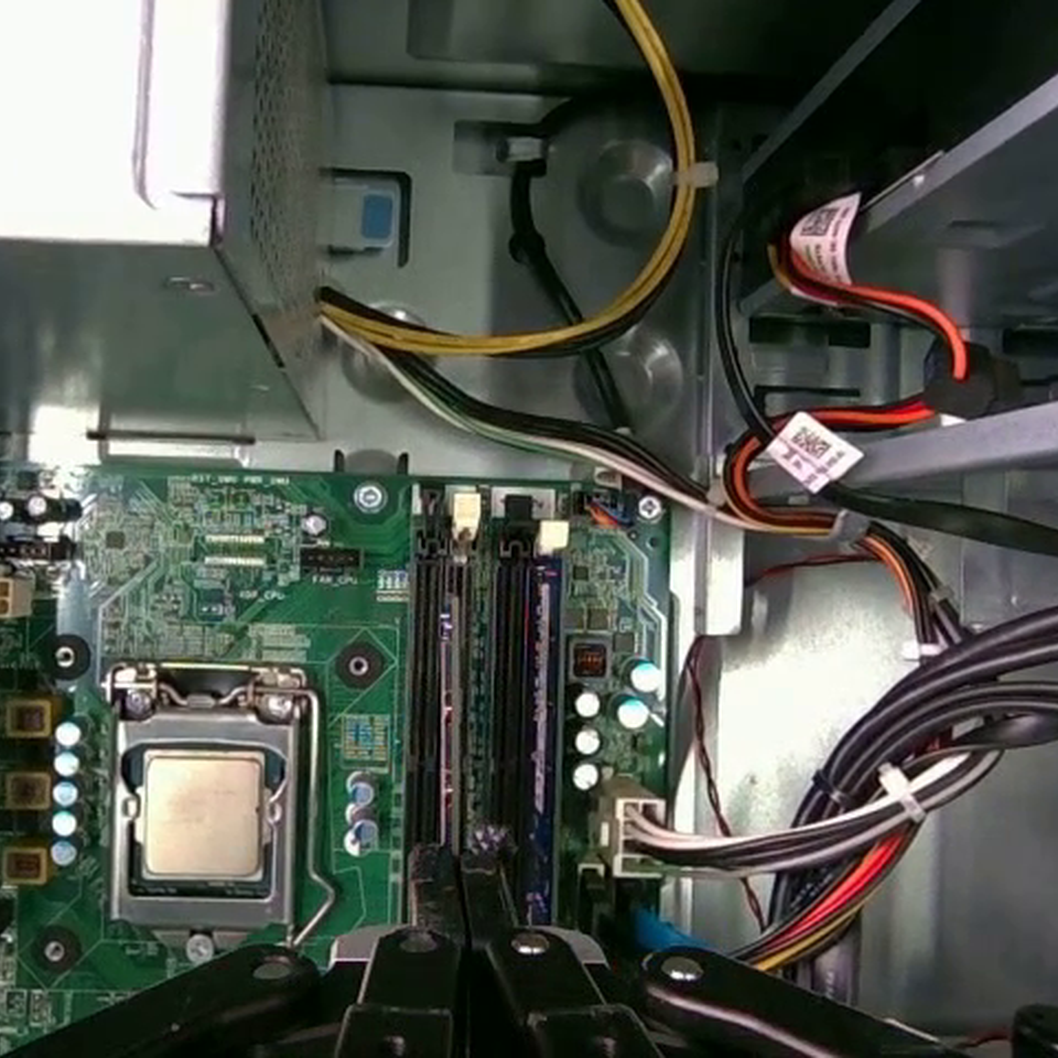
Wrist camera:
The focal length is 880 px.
From the image, the width of the square metal processor socket is estimated at 3.0 cm.
Straight-line distance, the motherboard @ (60, 732) to the square metal processor socket @ (201, 794): 3.8 cm.
